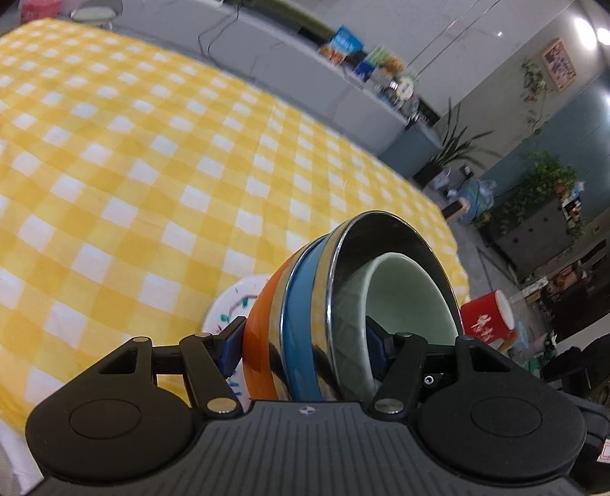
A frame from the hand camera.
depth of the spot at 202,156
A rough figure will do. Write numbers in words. twenty-nine centimetres
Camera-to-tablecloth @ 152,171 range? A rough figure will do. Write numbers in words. twenty-four centimetres
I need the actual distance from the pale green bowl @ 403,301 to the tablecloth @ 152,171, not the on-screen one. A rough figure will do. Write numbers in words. twenty-five centimetres
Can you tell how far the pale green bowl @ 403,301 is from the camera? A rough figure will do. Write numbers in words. seventeen centimetres
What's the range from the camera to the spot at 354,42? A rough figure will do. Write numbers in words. one hundred thirty-one centimetres
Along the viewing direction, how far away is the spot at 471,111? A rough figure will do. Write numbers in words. one hundred sixty centimetres
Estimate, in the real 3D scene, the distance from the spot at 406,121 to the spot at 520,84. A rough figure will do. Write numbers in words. one hundred three centimetres
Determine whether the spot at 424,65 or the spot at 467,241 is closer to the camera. the spot at 424,65
